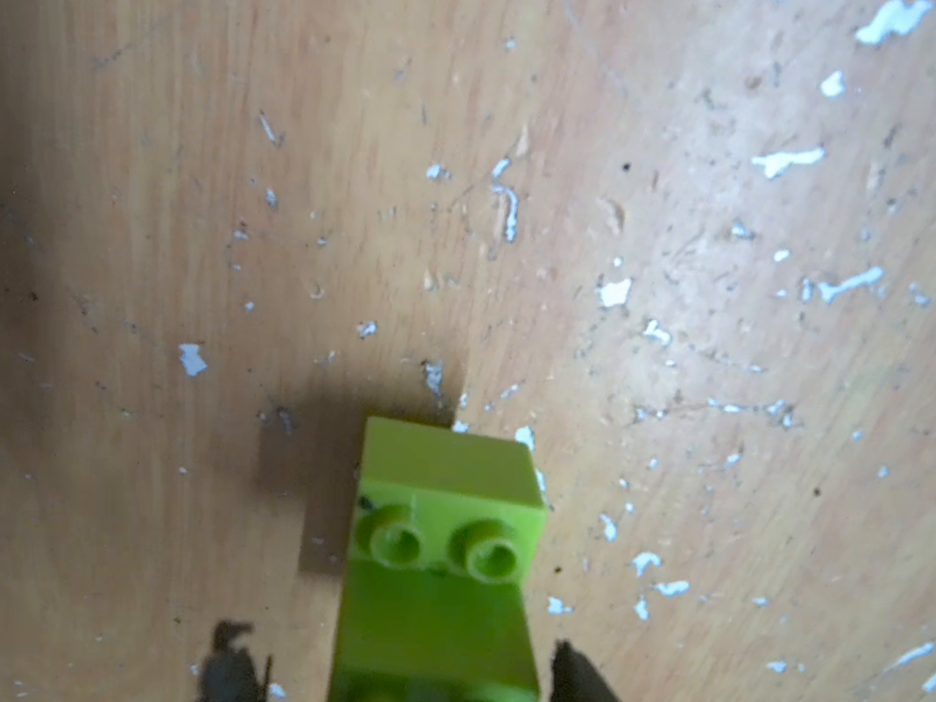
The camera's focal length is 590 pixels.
1. Give me the in-plane correction for aiming the gripper at the lime green lego brick near 448,488. Give it in inches. No need to be exact. Return JSON. Count right and down as positive.
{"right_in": 0, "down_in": -1}
2. Does the robot need to move its hand up or down, as its camera sees things, to point at the lime green studded plastic brick near 436,675? Return JSON.
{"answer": "up"}
